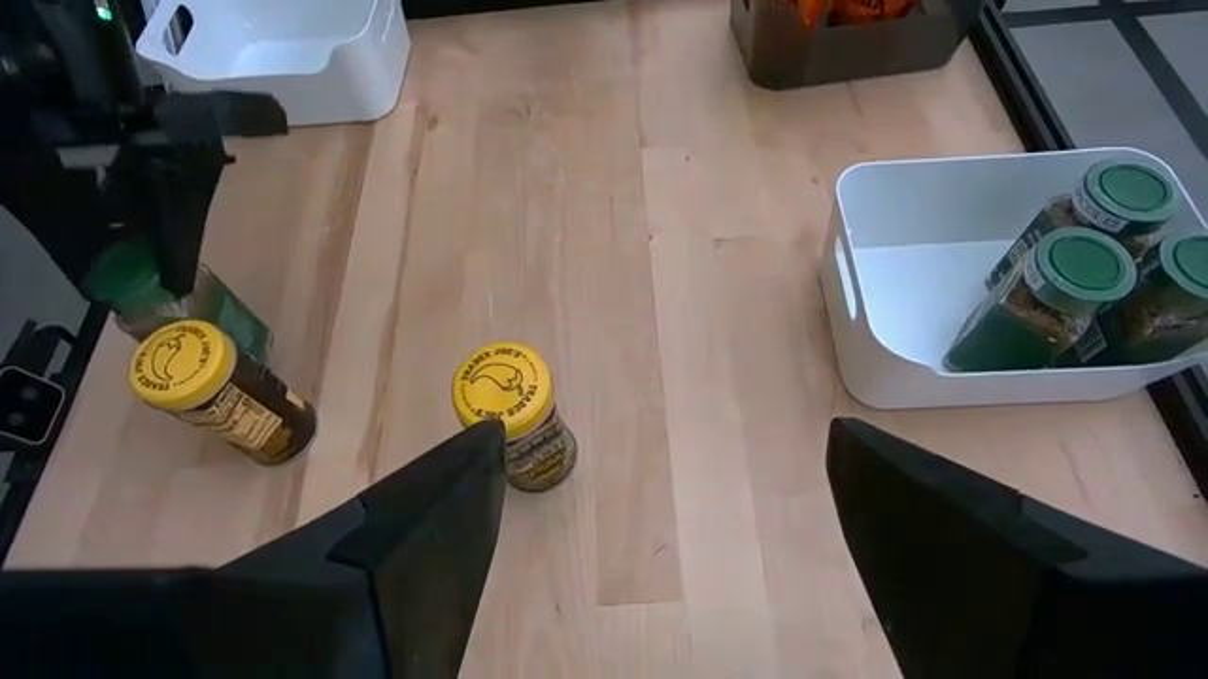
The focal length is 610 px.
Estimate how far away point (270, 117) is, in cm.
30.5
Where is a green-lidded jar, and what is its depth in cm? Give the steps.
Position in the image: (1029, 321)
Opposite edges: (1006, 278), (1071, 343)
Size in the image = sqrt((1071 - 1006)**2 + (343 - 278)**2) = 92 px
Physical size ~ 4.5 cm
Distance from the camera = focal length * physical size / size in the image = 610 * 4.5 / 92 = 29.8 cm
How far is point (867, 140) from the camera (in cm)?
49.4
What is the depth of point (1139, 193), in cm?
31.5
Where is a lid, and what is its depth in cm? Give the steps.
Position in the image: (501, 378)
Opposite edges: (453, 390), (552, 390)
Size in the image = 552 - 453 = 99 px
Physical size ~ 4.7 cm
Distance from the camera = focal length * physical size / size in the image = 610 * 4.7 / 99 = 29.0 cm
